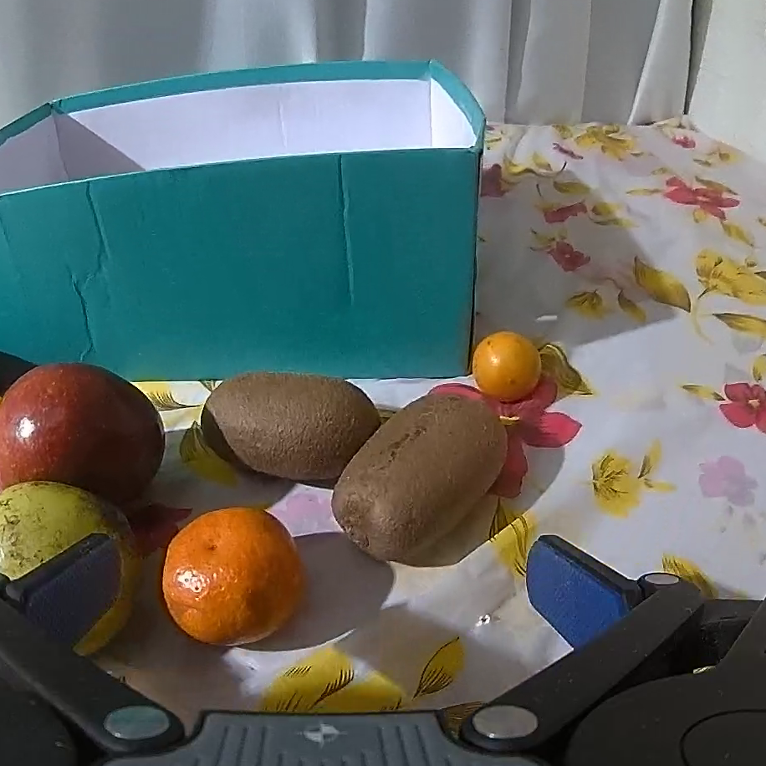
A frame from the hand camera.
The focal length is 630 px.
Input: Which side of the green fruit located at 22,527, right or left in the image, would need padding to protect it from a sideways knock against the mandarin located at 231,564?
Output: Right.
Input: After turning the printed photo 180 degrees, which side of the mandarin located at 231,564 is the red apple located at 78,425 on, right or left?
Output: Right.
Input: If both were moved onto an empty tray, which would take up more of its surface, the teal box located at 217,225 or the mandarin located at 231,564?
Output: The teal box.
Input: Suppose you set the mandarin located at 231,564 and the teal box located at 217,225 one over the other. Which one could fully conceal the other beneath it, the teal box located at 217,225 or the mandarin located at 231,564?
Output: The teal box.
